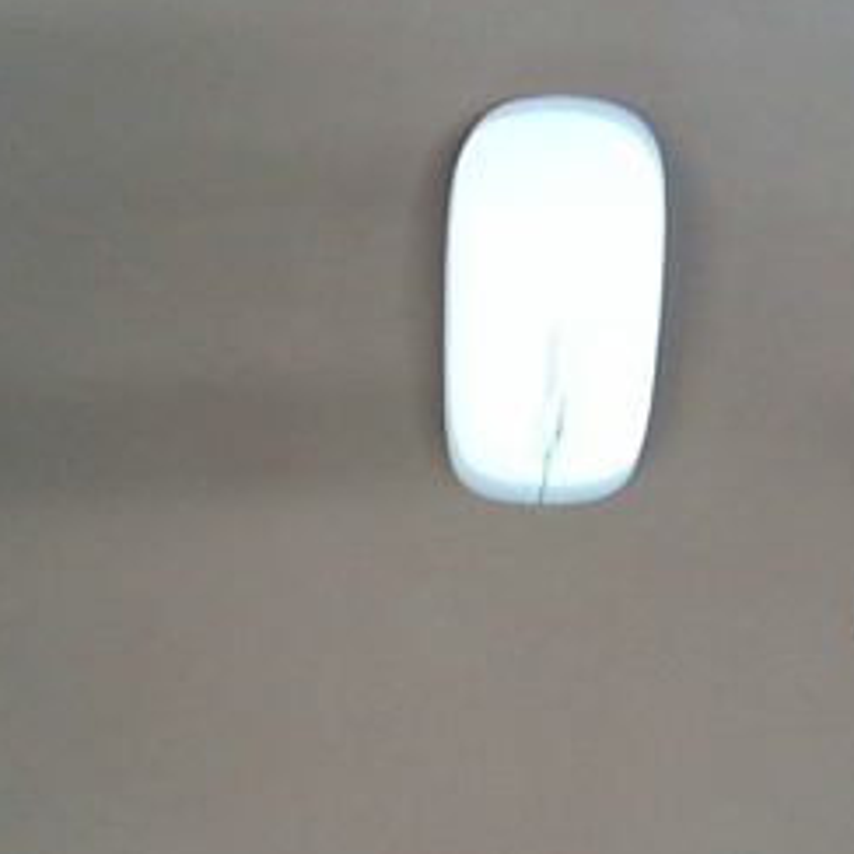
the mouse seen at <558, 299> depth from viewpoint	0.372 metres
